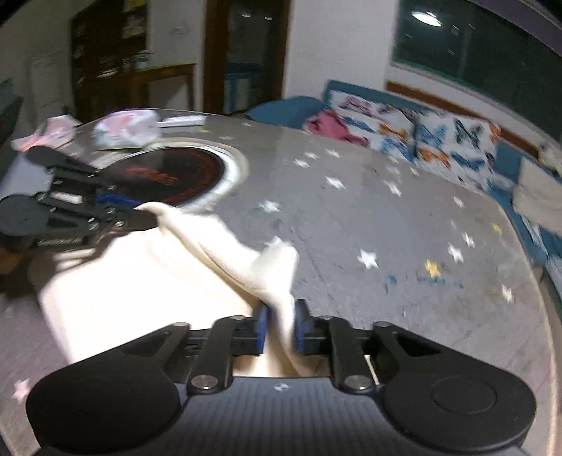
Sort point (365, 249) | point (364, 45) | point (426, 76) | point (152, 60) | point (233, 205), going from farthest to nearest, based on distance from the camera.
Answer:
point (152, 60) > point (426, 76) > point (364, 45) > point (233, 205) > point (365, 249)

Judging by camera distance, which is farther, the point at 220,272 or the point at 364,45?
the point at 364,45

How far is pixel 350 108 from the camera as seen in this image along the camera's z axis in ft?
5.044

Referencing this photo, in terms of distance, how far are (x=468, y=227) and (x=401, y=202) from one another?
0.118 meters

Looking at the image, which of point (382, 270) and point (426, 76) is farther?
point (426, 76)

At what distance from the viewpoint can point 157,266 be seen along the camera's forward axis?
0.631 ft

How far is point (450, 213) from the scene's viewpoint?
0.343 metres

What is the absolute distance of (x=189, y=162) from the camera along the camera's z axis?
387 mm

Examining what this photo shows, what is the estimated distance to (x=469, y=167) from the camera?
4.394 ft

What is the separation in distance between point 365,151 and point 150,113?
44.8cm

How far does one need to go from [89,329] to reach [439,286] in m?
0.306

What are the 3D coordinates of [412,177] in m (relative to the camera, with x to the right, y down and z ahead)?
(0.240, -0.120, 0.427)

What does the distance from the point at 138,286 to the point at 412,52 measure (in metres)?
2.775

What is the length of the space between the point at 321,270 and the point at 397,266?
0.081 meters

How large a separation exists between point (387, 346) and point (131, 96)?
2.351 metres

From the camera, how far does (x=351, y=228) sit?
285 millimetres

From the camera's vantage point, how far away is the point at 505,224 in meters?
0.350

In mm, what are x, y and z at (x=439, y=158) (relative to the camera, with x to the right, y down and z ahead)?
(1020, -548, 1404)

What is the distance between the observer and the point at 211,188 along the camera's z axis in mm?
329

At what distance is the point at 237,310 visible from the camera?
6.50 inches

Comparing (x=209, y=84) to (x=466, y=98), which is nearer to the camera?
(x=466, y=98)

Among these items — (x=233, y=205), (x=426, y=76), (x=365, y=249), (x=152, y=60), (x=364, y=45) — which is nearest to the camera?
(x=365, y=249)

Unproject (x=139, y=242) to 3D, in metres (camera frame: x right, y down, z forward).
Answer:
(-0.134, 0.000, 0.220)
